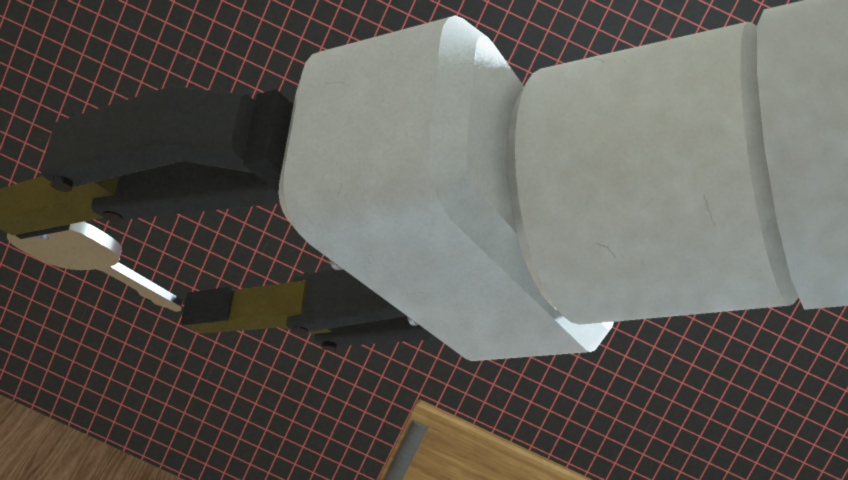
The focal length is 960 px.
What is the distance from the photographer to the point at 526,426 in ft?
8.520

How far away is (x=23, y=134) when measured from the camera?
99.89 inches

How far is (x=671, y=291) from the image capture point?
0.588ft

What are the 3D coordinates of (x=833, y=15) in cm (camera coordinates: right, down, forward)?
(7.0, -3.8, 16.3)

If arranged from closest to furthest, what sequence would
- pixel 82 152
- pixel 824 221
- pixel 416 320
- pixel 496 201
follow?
pixel 824 221 → pixel 496 201 → pixel 82 152 → pixel 416 320

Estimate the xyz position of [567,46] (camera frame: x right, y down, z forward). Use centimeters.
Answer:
(36.1, -48.6, 242.0)

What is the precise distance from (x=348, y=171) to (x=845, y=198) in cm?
8.5

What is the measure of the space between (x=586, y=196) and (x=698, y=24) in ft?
7.777

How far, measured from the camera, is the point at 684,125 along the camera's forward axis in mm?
168

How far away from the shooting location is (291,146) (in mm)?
186

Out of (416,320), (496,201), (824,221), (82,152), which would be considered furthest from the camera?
(416,320)

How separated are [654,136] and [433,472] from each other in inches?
56.14

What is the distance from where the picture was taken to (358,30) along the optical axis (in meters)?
2.442

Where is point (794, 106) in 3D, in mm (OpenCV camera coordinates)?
(61, -22, 158)

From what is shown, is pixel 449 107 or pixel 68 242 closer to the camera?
pixel 449 107

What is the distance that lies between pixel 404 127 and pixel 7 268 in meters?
2.678

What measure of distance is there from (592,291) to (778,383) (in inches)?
100.27

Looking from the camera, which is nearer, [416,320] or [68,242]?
[416,320]

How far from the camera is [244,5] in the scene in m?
2.447

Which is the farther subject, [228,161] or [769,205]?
[228,161]

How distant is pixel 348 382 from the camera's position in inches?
102.52

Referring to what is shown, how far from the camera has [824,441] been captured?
2557mm

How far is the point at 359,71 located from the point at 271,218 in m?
2.385
